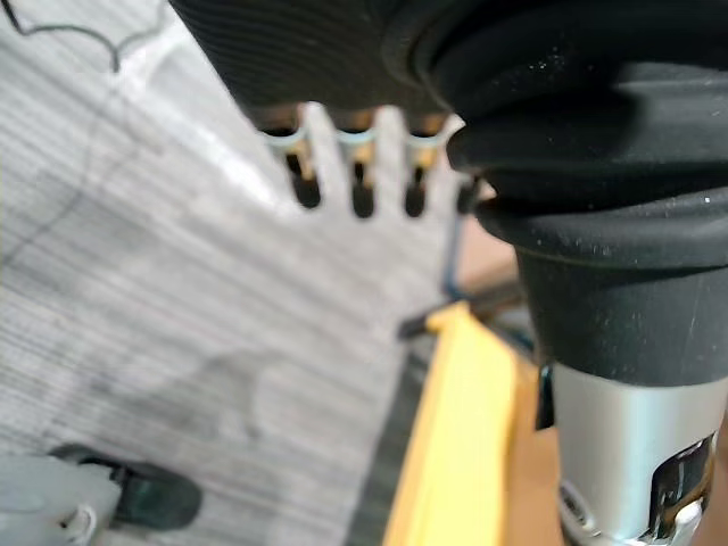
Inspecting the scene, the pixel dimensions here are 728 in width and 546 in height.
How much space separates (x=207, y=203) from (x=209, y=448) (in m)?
0.402

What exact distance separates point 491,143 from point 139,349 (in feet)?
1.851

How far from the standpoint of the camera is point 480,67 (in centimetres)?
6.0

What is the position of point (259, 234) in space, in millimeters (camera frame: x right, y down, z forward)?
(-218, -95, 652)

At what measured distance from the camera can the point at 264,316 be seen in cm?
60.8

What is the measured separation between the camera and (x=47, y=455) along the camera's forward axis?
40.0cm

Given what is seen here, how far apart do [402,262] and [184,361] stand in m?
0.529

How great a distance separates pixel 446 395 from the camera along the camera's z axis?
0.524m

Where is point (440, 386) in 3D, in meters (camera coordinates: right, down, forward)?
(0.102, 0.157, 0.531)

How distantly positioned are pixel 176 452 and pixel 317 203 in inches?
18.65

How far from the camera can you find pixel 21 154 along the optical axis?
0.470m

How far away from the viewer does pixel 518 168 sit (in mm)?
61

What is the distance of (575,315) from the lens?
67 millimetres

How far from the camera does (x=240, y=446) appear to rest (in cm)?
52.5

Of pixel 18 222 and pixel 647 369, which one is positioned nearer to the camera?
pixel 647 369

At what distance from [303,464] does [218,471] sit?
5.19 inches

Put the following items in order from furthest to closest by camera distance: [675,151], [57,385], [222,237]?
[222,237], [57,385], [675,151]

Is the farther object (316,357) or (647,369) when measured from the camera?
(316,357)

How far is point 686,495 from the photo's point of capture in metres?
0.096

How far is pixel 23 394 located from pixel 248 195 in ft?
1.428

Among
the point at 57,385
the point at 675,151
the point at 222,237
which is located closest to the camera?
the point at 675,151

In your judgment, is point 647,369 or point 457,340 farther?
point 457,340

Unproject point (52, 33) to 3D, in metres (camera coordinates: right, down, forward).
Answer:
(-0.516, -0.403, 0.537)
